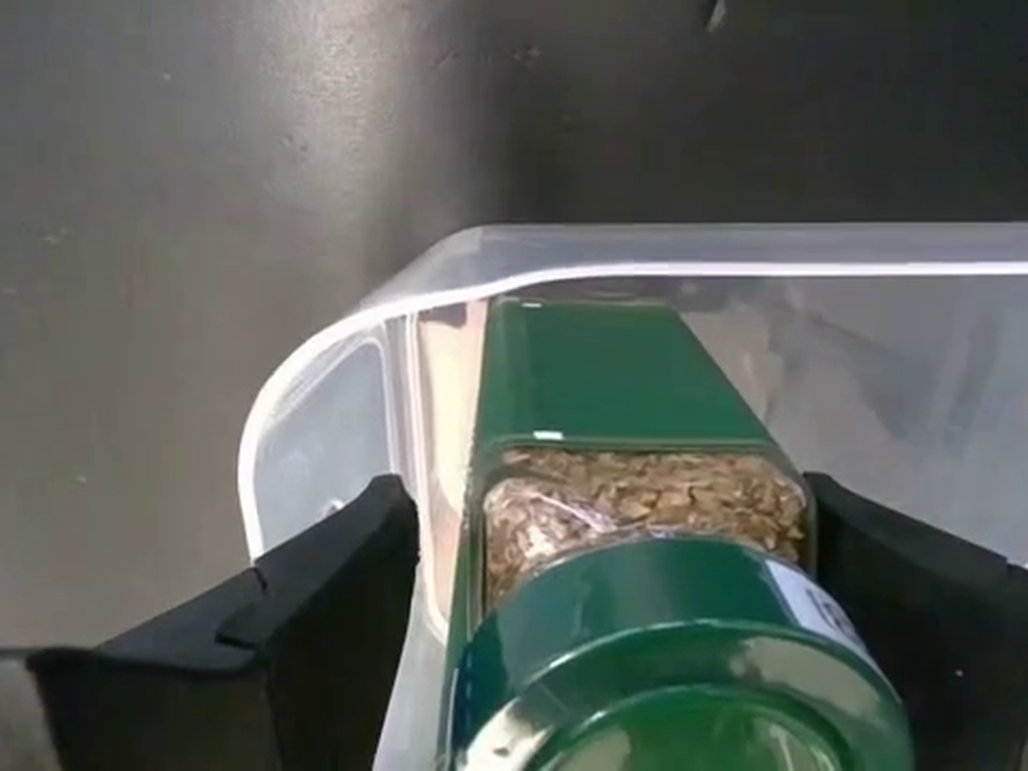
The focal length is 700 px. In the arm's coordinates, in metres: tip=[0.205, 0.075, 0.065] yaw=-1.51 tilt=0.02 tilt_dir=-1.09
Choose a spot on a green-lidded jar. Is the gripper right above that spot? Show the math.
Green-lidded jar: pixel (649, 547)
Going straight down, the gripper lands at: (576, 391)
Error right in the image ~ 0.002 m
Error up in the image ~ 0.016 m (measured in the arm's xy plane; from this camera angle, the point appears below the landing spot)
Image right, in the arm's axes = (cos(yaw), sin(yaw)) = (cos(-1.51), sin(-1.51)) = (0.061, -0.998)
Image up, in the arm's axes = (-sin(yaw), cos(yaw)) = (0.998, 0.061)
Move = error right * image right + error up * image up = 0.002 * (0.061, -0.998) + 0.016 * (0.998, 0.061) = (0.016, -0.001) m
Goal = tip + move = (0.205, 0.075) + (0.016, -0.001) = (0.221, 0.074) m
Length of the move = sqrt(0.016**2 + (-0.001)**2) = 0.016 m
Lined up (within 0.02 m)? 0.016 < 0.02, so yes
